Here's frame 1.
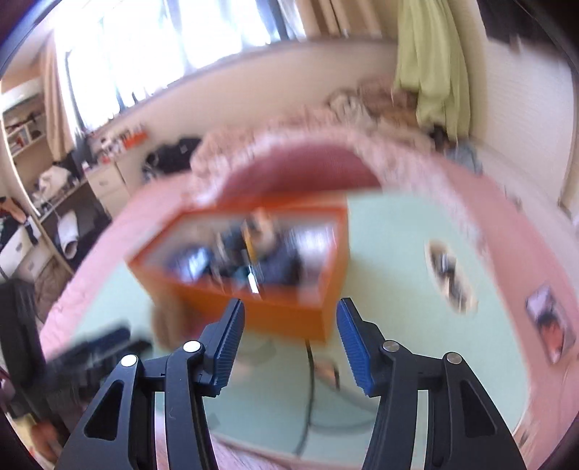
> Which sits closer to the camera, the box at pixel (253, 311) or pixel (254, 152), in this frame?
The closer one is the box at pixel (253, 311).
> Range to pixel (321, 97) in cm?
The depth is 107.0 centimetres.
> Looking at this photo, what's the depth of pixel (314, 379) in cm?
I'd say 15.5 centimetres.
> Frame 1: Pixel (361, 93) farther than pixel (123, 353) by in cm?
Just about 83.3 centimetres.
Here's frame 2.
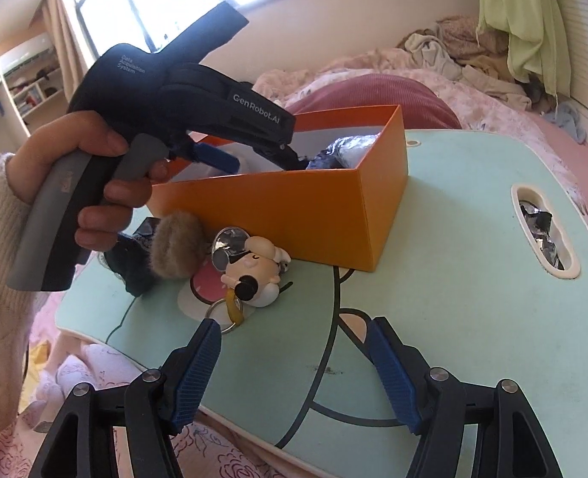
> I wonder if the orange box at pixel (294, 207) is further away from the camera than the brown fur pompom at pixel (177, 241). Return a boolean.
false
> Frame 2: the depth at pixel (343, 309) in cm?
14.3 centimetres.
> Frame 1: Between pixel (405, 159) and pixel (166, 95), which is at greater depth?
My answer is pixel (166, 95).
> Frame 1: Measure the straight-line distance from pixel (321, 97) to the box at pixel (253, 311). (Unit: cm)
Just about 130.2 centimetres.
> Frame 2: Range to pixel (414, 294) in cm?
Around 13.5 centimetres.
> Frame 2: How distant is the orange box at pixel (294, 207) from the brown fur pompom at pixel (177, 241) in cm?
Around 10.1 centimetres, point to point.
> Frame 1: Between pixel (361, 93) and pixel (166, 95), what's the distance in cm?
Somewhere around 122.6 centimetres.
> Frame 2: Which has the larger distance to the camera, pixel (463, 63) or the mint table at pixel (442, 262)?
The more distant is pixel (463, 63).
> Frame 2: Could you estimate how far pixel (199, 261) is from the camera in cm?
20.7 centimetres, roughly.
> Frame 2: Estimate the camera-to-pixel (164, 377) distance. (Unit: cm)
Somewhere near 7.0 centimetres.
